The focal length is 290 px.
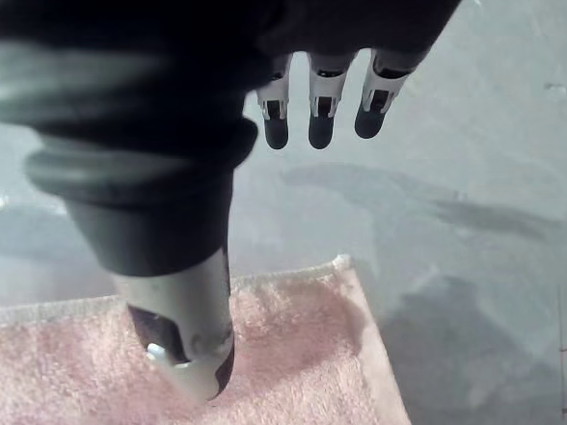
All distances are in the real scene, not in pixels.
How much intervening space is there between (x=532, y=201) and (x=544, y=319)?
0.104 metres

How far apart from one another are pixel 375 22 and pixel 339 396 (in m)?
0.206

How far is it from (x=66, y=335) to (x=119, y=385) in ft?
0.134

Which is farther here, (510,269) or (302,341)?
(510,269)

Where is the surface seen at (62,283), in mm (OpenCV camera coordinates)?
(-124, 40, 159)

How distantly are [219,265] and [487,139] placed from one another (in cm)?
28.9

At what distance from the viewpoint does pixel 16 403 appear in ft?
0.476

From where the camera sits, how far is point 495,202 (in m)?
0.258

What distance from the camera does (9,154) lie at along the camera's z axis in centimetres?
16.0

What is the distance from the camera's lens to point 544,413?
9.62 inches

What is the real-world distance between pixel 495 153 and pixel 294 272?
21.4 cm

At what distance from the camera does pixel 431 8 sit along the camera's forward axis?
0.062 m

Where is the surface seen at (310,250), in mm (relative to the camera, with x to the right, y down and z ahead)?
(19, 26, 204)

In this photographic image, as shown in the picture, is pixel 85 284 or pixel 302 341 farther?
pixel 302 341

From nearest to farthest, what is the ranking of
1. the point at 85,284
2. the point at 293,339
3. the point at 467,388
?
the point at 85,284 < the point at 293,339 < the point at 467,388

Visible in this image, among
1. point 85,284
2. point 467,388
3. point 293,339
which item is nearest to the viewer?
point 85,284

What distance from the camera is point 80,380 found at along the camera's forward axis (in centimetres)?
15.5

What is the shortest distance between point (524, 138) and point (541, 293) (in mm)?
142

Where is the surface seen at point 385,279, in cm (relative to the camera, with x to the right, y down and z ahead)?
(7.5, 5.0, 21.8)

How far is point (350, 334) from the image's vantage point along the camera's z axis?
204mm

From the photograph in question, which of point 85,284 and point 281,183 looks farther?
point 281,183

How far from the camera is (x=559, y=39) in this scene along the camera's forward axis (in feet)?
1.032

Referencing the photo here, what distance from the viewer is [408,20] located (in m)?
0.065
